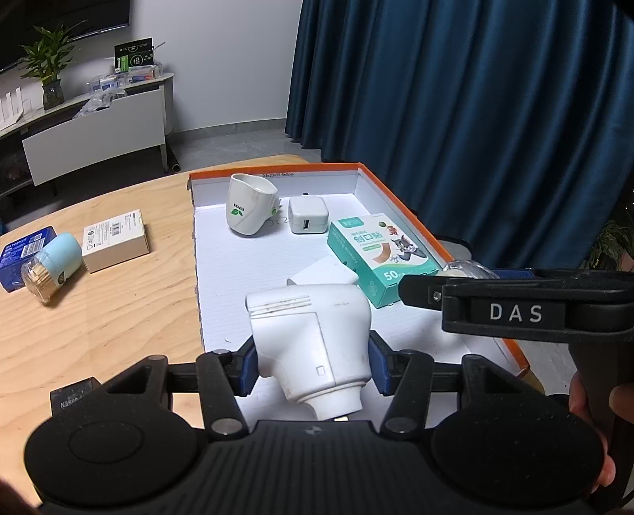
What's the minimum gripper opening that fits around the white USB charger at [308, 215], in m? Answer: about 0.045m
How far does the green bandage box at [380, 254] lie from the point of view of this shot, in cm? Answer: about 27.5cm
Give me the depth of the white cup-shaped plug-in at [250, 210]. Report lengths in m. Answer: about 0.289m
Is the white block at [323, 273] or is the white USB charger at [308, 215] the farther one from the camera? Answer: the white USB charger
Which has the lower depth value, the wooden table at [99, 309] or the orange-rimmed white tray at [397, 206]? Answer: the wooden table
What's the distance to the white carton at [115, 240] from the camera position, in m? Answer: about 0.255m
